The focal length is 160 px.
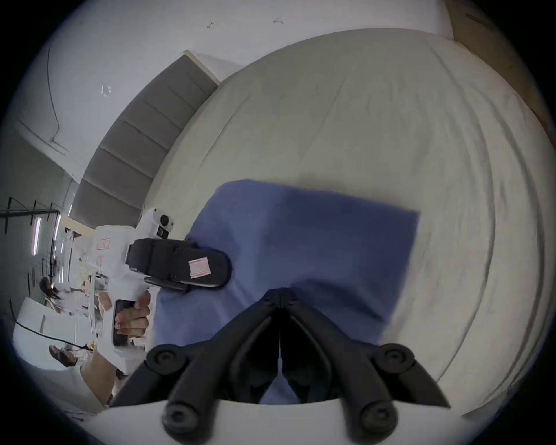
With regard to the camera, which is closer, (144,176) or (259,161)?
(259,161)

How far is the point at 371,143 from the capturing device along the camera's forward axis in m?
0.149

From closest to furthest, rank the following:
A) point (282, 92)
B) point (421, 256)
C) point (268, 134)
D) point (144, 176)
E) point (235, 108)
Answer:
point (421, 256) < point (268, 134) < point (282, 92) < point (235, 108) < point (144, 176)

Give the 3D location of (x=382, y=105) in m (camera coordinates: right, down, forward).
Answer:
(0.141, -0.159, 0.155)

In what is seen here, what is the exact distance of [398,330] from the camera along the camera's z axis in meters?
0.087

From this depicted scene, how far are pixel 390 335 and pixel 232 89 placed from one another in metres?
0.816

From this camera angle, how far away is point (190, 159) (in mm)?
400

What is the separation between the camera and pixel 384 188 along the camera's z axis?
13.0 centimetres

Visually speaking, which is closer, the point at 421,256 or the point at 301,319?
the point at 301,319

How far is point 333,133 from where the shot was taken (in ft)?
0.590

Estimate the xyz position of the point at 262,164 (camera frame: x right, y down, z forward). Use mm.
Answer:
(-22, -82, 225)

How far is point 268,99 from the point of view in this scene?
0.986ft

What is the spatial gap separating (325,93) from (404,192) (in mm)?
219

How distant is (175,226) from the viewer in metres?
0.310

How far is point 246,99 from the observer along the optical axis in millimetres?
365

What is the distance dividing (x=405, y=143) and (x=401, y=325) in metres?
0.175

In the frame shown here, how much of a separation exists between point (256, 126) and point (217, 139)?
12.9cm

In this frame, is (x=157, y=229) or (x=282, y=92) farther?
(x=282, y=92)

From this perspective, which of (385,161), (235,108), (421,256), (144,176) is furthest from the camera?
(144,176)

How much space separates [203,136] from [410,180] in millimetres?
509

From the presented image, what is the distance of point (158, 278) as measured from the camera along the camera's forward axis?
5.84 inches

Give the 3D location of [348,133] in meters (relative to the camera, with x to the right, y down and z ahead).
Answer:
(0.085, -0.107, 0.169)

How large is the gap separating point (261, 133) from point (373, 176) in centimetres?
20.3
